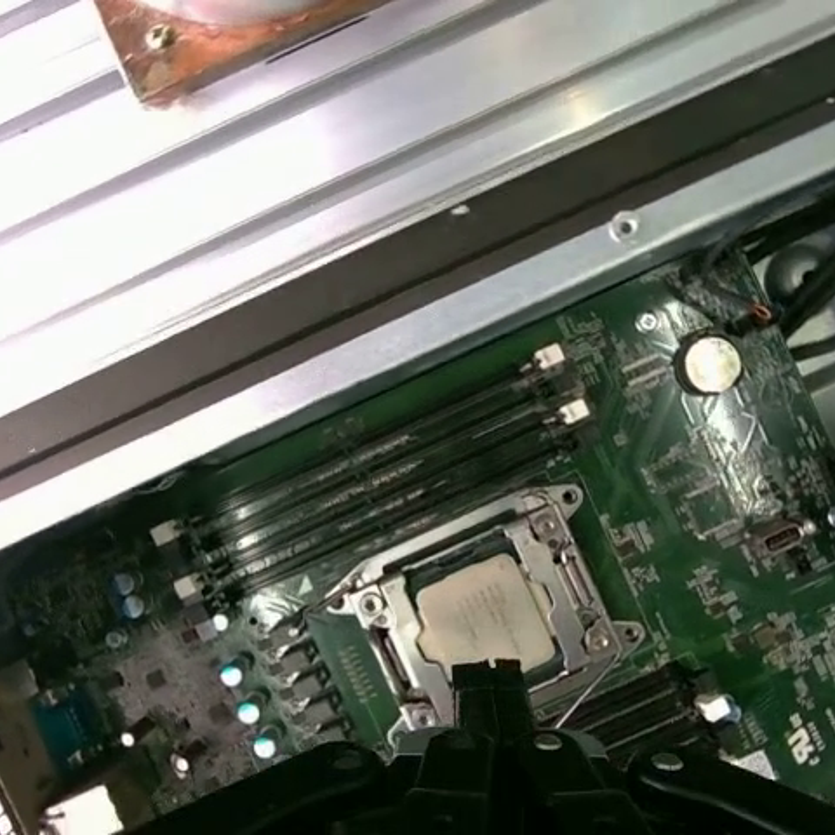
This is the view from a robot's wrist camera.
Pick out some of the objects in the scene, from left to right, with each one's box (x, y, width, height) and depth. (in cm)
1. copper heatsink: [94, 0, 296, 106], 26.6 cm
2. black cable: [668, 231, 106, 101], 25.2 cm

